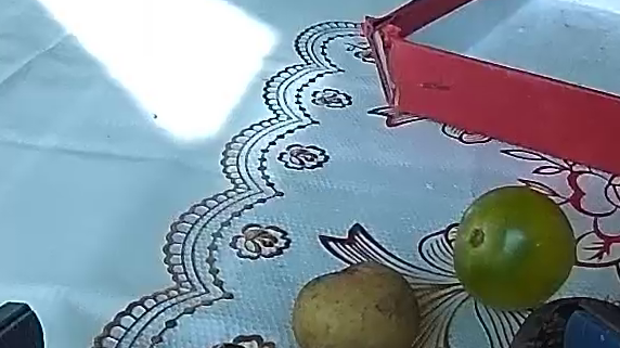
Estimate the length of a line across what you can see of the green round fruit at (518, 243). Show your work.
True size ≈ 3.3 cm
Opposite edges: (462, 286), (563, 210)
Size in pixels = √((563 − 462)² + (286 − 210)²) = 126 px
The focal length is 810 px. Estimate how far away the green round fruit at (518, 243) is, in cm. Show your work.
Depth = focal length × true size / size in pixels = 810 × 3.3 / 126 = 21.2 cm
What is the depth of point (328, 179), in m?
0.274
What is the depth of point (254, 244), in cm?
24.0
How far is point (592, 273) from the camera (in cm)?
22.8
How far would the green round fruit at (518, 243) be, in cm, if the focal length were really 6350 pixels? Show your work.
Depth = focal length × true size / size in pixels = 6350 × 3.3 / 126 = 166.3 cm
